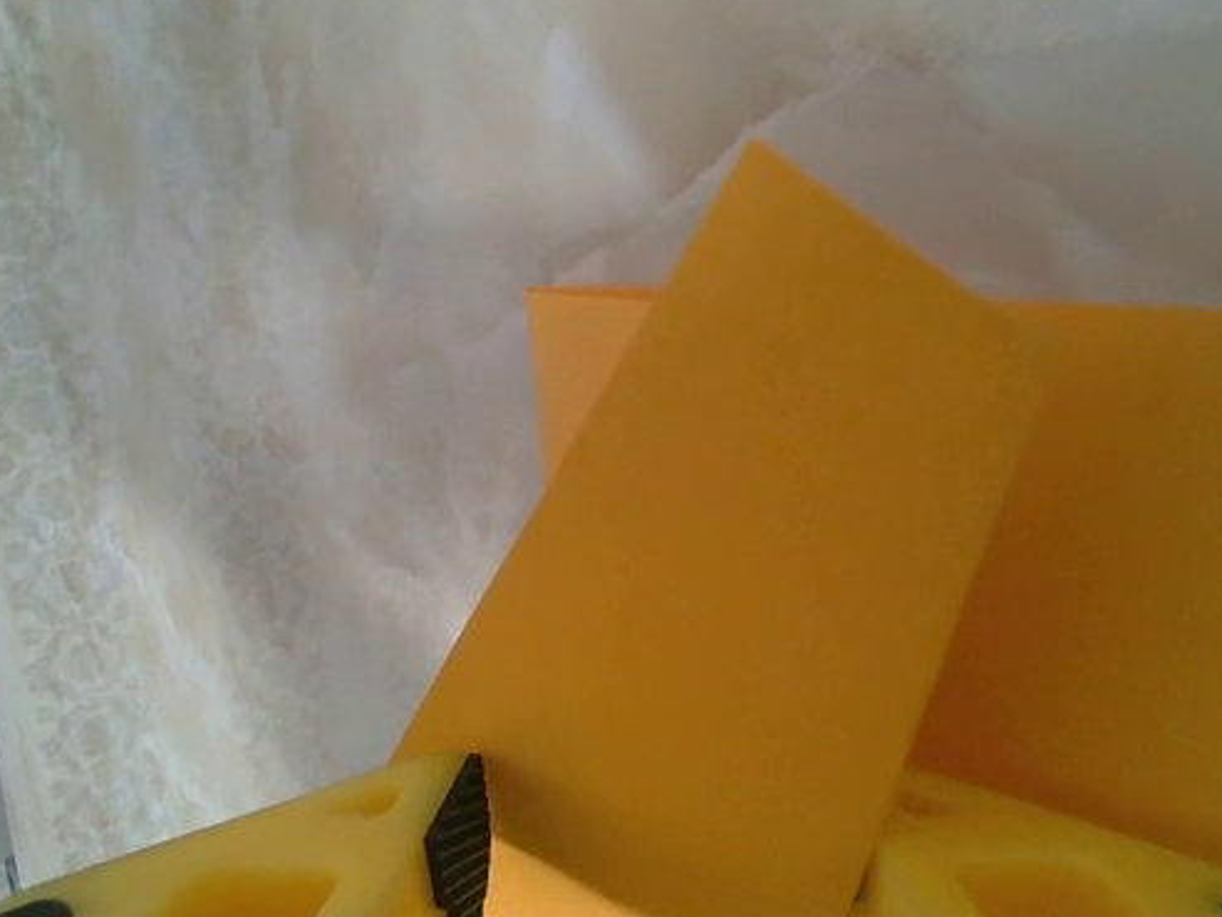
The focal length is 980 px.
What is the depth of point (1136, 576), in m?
0.073
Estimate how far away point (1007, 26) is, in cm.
7.5
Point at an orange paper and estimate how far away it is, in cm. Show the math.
Pixel: (687, 675)
Edges: (526, 529), (910, 736)
Apparent size = sqrt((910 - 526)^2 + (736 - 529)^2) = 436 px
Actual size: about 3.6 cm
Depth = focal length * actual size / apparent size = 980 * 3.6 / 436 = 8.1 cm
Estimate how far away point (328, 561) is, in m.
0.184
